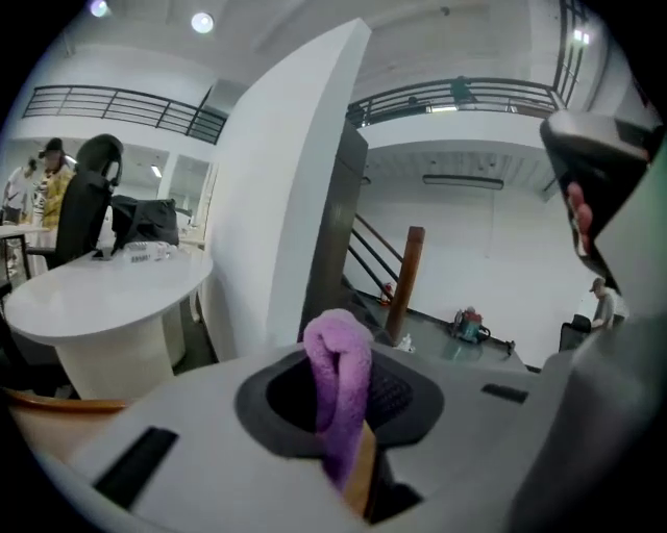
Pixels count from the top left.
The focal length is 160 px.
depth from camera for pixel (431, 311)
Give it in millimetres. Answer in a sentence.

From where the picture was taken, pixel (431, 311) is about 2447 millimetres away.

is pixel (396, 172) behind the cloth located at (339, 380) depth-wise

Yes.

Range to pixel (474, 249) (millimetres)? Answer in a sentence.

In camera coordinates, pixel (474, 249) has a depth of 2040 millimetres.

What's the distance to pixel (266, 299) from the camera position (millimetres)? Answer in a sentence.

The z-distance from the camera to pixel (266, 299) is 330 millimetres.

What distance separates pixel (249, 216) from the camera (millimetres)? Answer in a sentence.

The depth of pixel (249, 216) is 427 millimetres.

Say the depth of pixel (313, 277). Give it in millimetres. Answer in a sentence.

In this image, the depth of pixel (313, 277) is roughly 407 millimetres.

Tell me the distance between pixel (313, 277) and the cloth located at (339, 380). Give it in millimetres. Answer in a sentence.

The distance of pixel (313, 277) from the cloth located at (339, 380) is about 335 millimetres.

